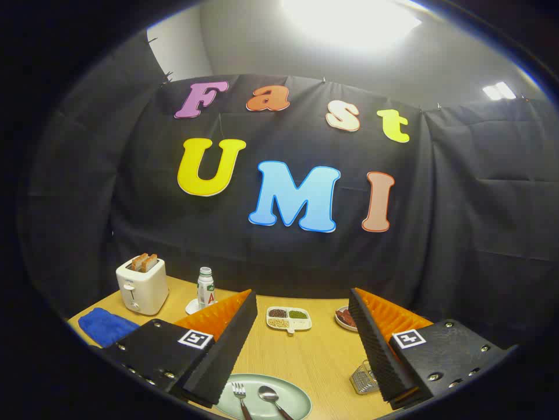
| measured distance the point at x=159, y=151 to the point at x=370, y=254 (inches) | 45 |
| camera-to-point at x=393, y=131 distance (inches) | 29 |
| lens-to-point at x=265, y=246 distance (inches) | 30 |
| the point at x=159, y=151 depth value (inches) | 31 |
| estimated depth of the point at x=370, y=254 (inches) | 29 |
